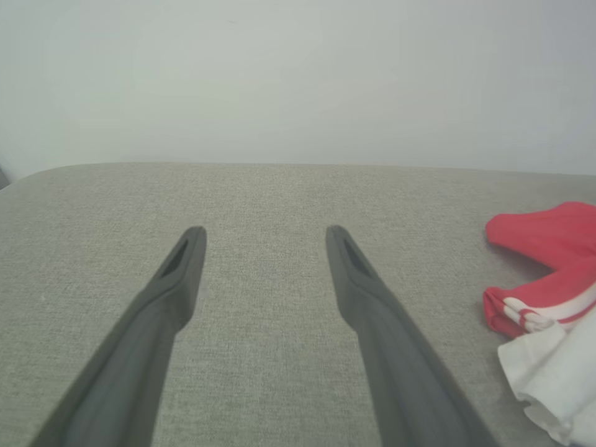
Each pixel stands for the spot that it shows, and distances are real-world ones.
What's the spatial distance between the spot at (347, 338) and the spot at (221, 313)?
8.6 centimeters
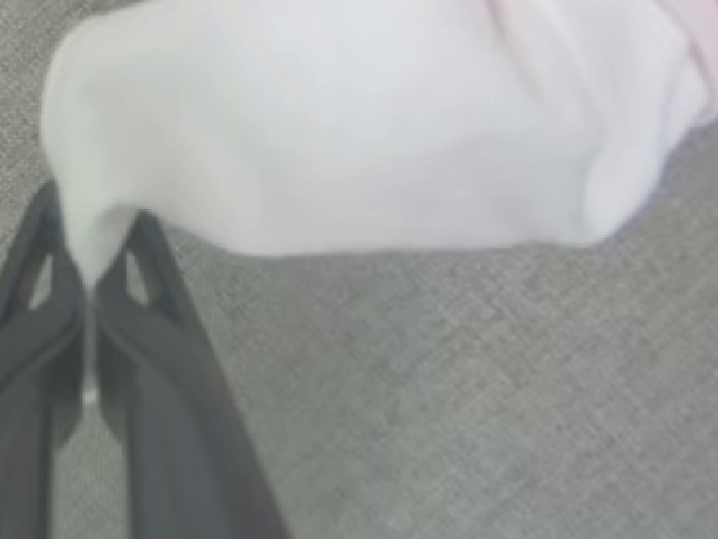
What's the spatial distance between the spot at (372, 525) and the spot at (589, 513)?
4.3 centimeters
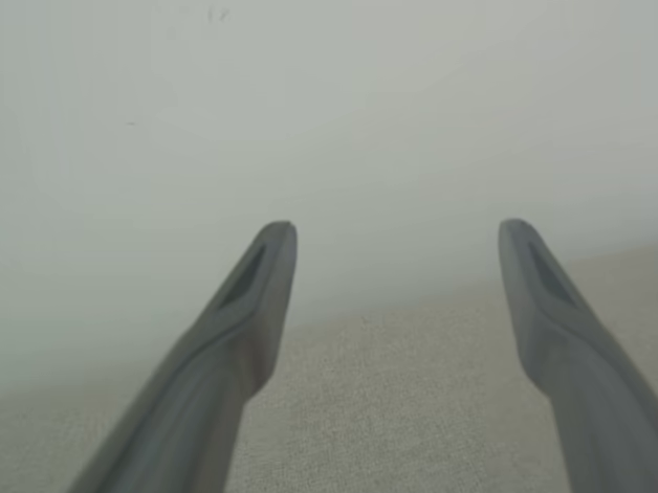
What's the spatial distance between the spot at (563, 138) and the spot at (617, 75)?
10.2 centimeters
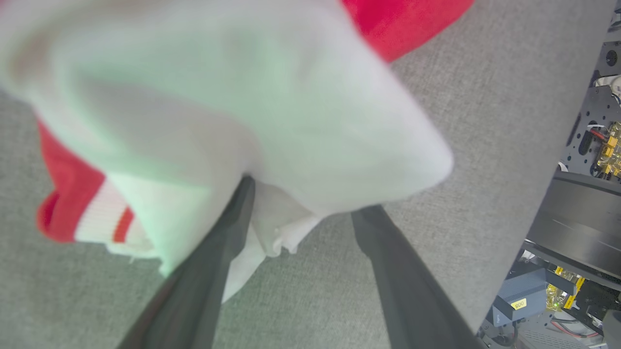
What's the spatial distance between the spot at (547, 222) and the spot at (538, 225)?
1.0 centimeters
